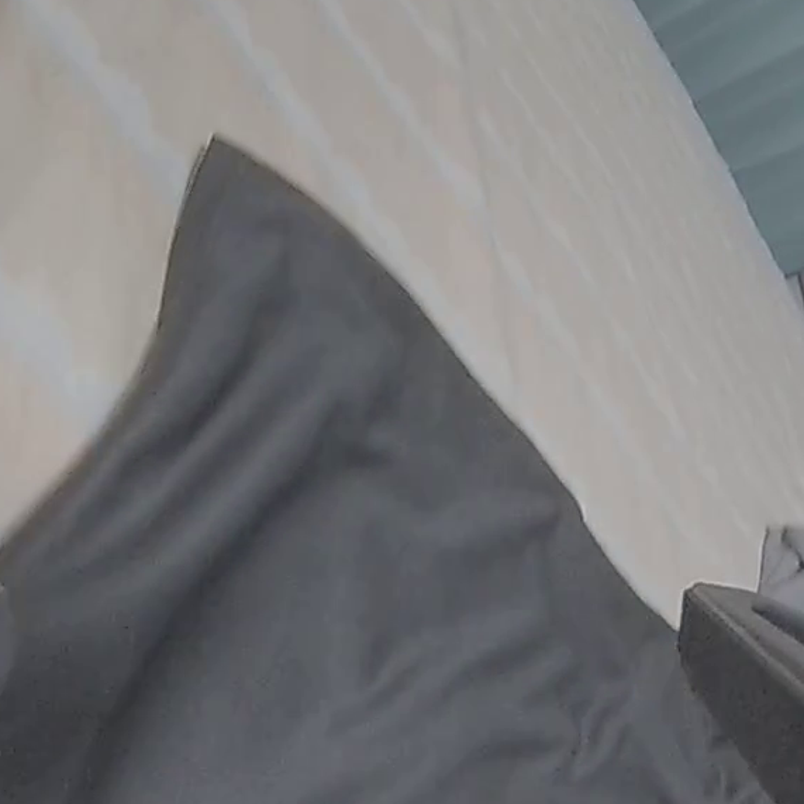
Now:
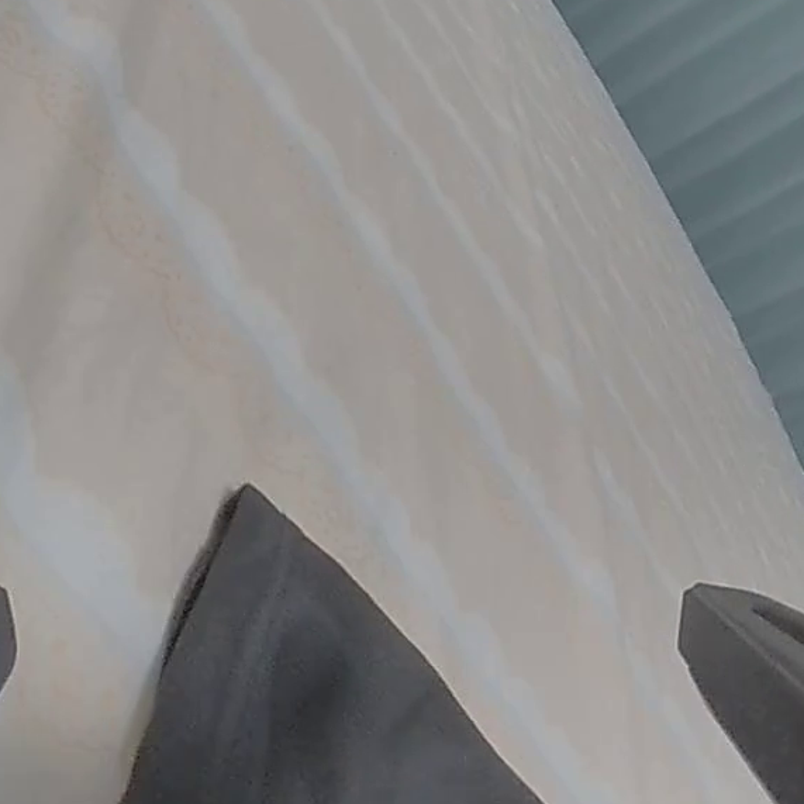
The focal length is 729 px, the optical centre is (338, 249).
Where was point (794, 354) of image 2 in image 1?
[763, 134]
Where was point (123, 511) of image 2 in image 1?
[88, 17]
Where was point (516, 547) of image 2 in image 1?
[386, 131]
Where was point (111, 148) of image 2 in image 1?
out of view
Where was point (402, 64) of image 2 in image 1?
out of view
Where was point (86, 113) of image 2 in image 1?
out of view
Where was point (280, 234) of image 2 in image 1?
out of view
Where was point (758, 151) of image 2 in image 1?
out of view
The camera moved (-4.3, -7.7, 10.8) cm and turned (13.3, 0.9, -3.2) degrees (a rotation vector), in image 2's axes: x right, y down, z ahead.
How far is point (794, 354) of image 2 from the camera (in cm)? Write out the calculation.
Match in image 1: (763, 134)
Lens distortion: too large to triangulate
Depth ~ 135.2 cm
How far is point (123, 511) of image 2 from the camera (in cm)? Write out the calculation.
Match in image 1: (88, 17)
Lens distortion: too large to triangulate
Depth ~ 13.1 cm
